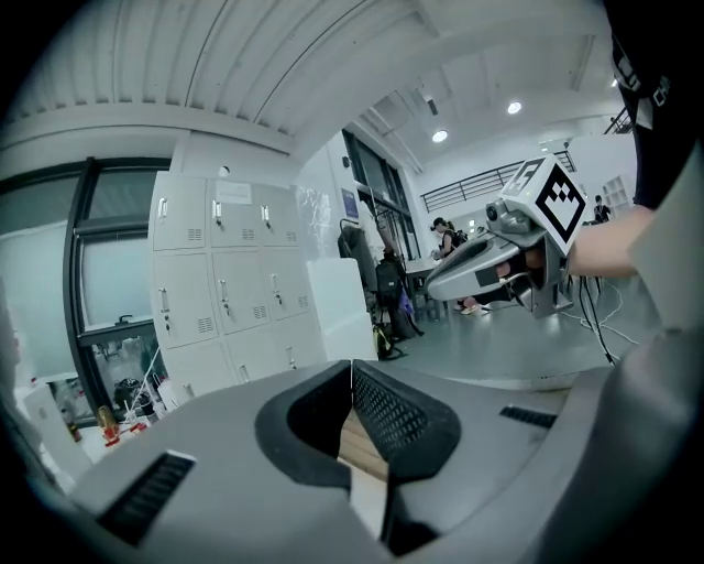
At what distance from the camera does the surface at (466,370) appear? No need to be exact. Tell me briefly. The estimated depth of the surface at (466,370) from the camera is 42 in.
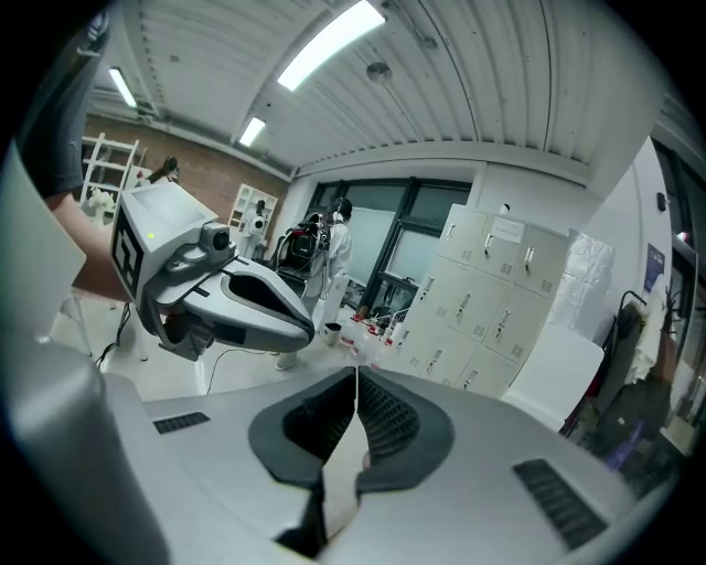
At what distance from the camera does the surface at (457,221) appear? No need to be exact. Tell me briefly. The estimated depth of the surface at (457,221) from the camera is 45 in.
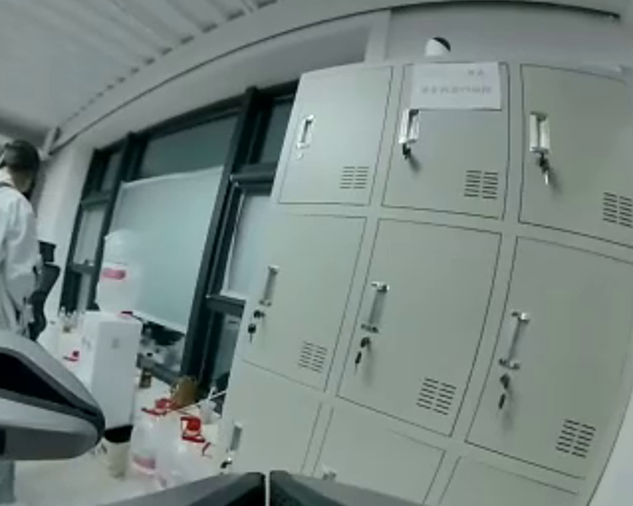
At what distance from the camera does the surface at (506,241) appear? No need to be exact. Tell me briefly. The estimated depth of the surface at (506,241) from the camera is 23 in.
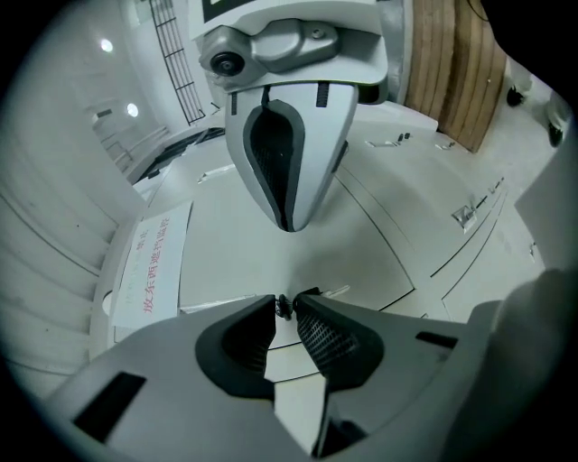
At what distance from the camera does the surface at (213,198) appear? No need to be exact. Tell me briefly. The estimated depth of the surface at (213,198) from the camera is 9 in.
